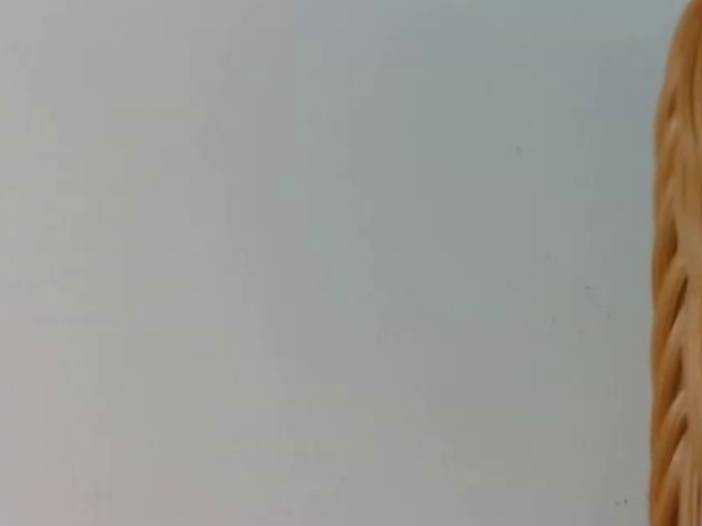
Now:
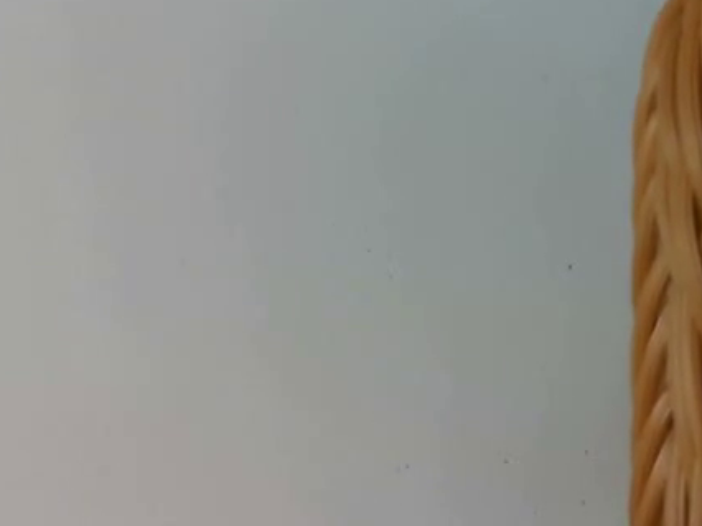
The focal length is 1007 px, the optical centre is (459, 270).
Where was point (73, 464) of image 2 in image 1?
[324, 479]
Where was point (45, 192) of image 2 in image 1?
[303, 230]
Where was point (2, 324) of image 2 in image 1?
[266, 349]
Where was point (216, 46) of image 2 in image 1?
[452, 94]
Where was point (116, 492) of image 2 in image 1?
[361, 508]
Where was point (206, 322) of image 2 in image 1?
[441, 352]
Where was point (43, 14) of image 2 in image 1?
[304, 69]
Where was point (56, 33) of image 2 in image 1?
[315, 86]
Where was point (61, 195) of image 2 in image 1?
[317, 233]
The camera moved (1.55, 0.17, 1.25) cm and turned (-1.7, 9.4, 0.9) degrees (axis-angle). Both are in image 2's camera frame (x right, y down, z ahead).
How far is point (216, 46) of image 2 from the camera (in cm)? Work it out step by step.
In image 1: (452, 94)
Lens distortion: small
With the camera's turn undone = (452, 94) rotated by (1.7, -9.4, -0.9) degrees = (281, 62)
Shift in x = 281 - 216 = 65 px
Pixels from centre = 281 - 459 = -178 px
Depth = (focal length · move right - pixels from centre · move ahead) / shift = (1007 · 1.55 - (-178) · 1.25) / 65 = (1560.85 - (-222.5)) / 65 = 1783.35 / 65 = 27.4 cm
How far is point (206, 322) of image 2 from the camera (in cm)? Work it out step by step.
In image 1: (441, 352)
Lens distortion: small
With the camera's turn undone = (441, 352) rotated by (1.7, -9.4, -0.9) degrees = (275, 325)
Shift in x = 275 - 206 = 69 px
Pixels from centre = 275 - 459 = -184 px
Depth = (focal length · move right - pixels from centre · move ahead) / shift = (1007 · 1.55 - (-184) · 1.25) / 69 = (1560.85 - (-230)) / 69 = 1790.85 / 69 = 26.0 cm
